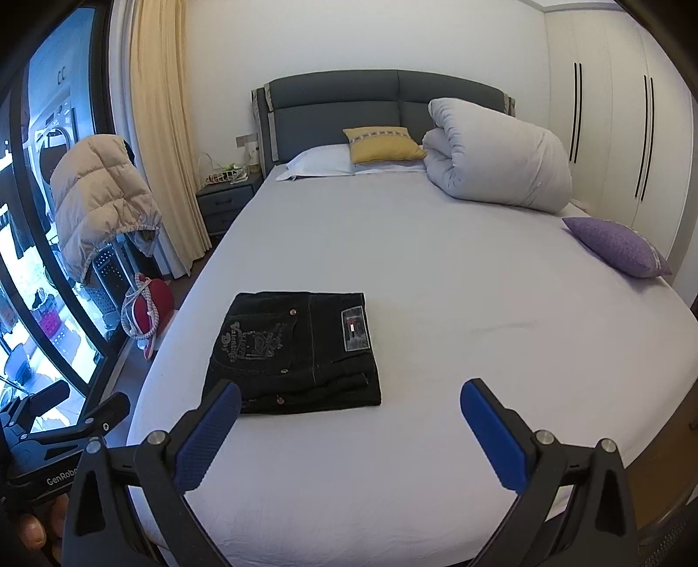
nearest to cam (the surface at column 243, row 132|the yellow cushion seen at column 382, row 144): yellow cushion seen at column 382, row 144
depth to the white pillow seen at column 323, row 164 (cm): 156.6
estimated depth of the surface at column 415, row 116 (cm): 180.7
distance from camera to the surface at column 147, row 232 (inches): 50.6
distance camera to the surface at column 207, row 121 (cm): 171.1
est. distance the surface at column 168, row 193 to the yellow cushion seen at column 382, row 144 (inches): 62.3
